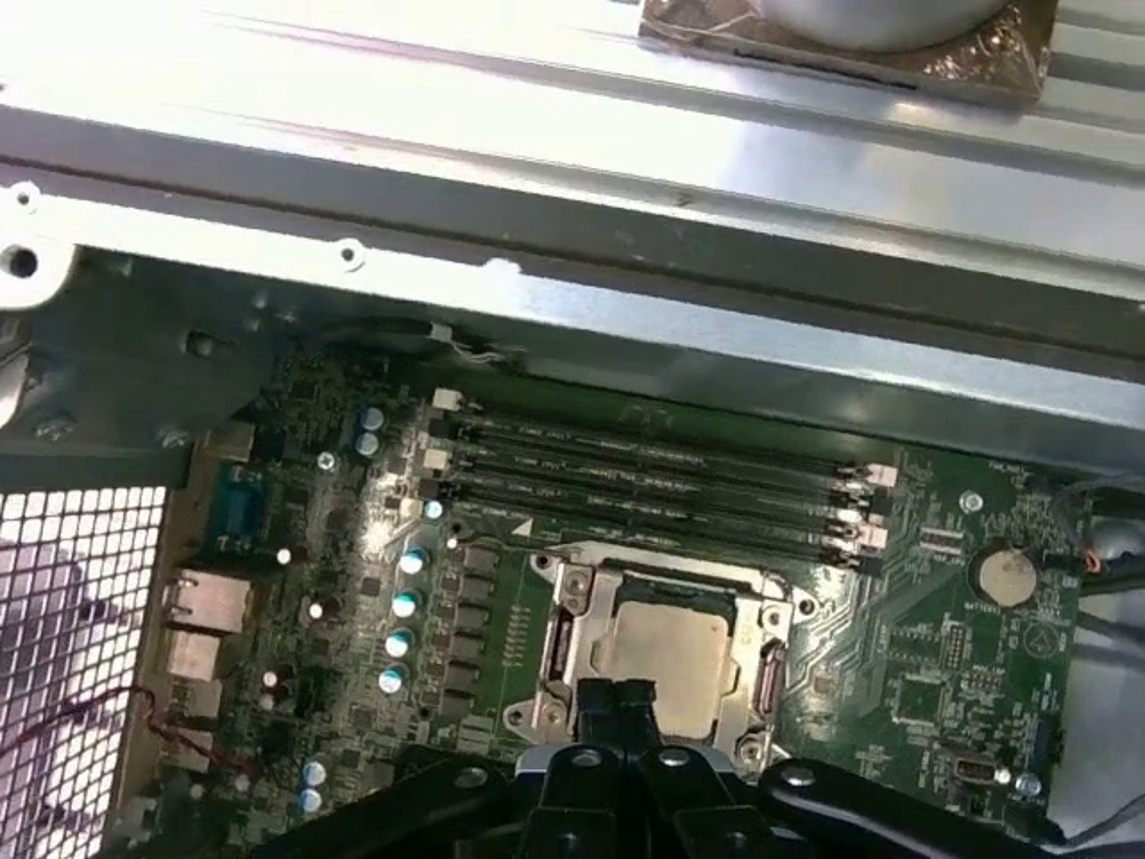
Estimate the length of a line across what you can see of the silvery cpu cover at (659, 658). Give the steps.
Real span ~ 8.4 cm
Edge pixels: (544, 639), (784, 679)
Span in pixels = sqrt((784 - 544)**2 + (679 - 639)**2) = 243 px
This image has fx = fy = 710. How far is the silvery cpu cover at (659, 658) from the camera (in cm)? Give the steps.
Distance = focal length * real span / span in pixels = 710 * 8.4 / 243 = 24.5 cm
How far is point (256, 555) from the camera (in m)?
0.25
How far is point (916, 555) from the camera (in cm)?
25.0
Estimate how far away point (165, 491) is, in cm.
21.7
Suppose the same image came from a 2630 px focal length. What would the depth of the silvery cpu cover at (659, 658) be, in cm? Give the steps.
Distance = focal length * real span / span in pixels = 2630 * 8.4 / 243 = 90.9 cm
